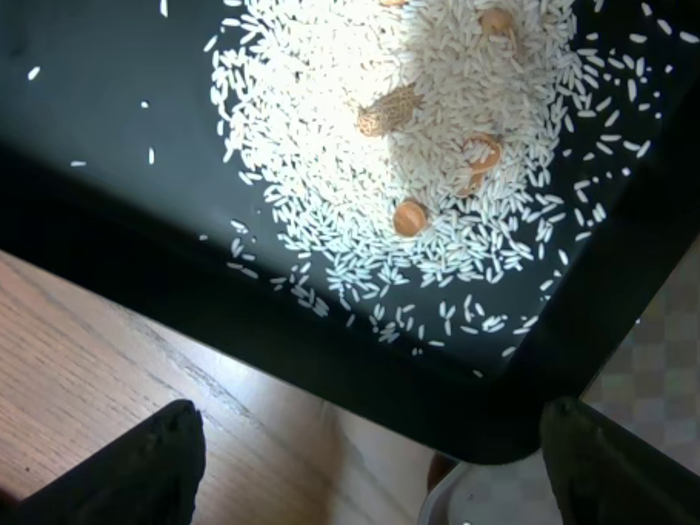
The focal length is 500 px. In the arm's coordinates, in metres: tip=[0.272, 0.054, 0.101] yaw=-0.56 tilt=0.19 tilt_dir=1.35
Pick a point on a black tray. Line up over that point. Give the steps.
Black tray: at (74, 63)
Where the gripper would land: (384, 259)
Error right in the image: about -0.119 m
Error up in the image: about 0.074 m
Image right, in the arm's axes = (cos(yaw), sin(yaw)) = (cos(-0.56), sin(-0.56)) = (0.847, -0.531)
Image up, in the arm's axes = (-sin(yaw), cos(yaw)) = (0.531, 0.847)
Move = error right * image right + error up * image up = -0.119 * (0.847, -0.531) + 0.074 * (0.531, 0.847) = (-0.061, 0.126) m
Goal = tip + move = (0.272, 0.054) + (-0.061, 0.126) = (0.211, 0.180) m
Distance to move = sqrt((-0.061)^2 + 0.126^2) = 0.140 m
Lined up before the move (within 0.02 m)? 0.140 >= 0.02, so no
